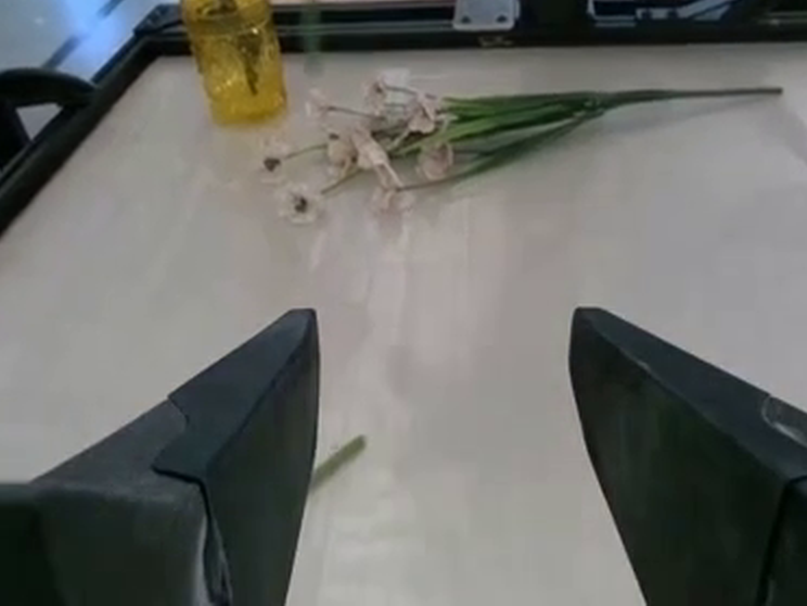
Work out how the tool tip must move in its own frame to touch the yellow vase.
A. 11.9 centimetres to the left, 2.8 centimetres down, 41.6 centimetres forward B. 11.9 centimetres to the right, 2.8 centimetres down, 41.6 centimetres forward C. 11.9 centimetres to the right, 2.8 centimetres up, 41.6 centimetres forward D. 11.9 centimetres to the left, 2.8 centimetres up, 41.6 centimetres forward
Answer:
D.
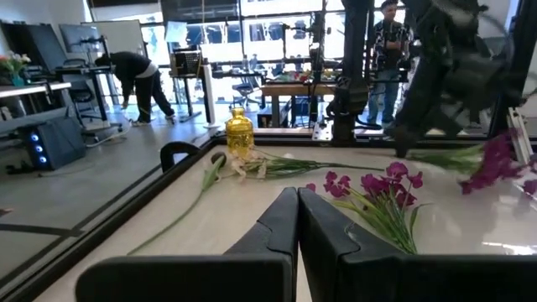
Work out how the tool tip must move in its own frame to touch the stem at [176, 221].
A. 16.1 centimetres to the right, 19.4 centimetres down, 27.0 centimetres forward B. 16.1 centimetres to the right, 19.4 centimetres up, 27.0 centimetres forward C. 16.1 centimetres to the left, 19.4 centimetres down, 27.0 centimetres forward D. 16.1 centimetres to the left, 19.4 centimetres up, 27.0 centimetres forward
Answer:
C.
